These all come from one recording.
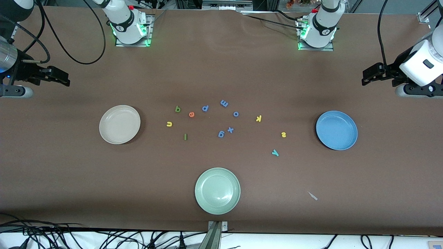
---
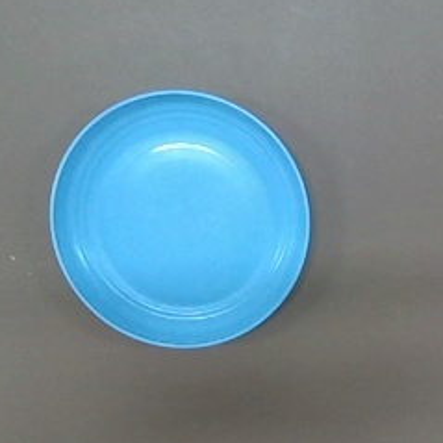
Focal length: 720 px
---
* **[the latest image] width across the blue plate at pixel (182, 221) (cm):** 19.8
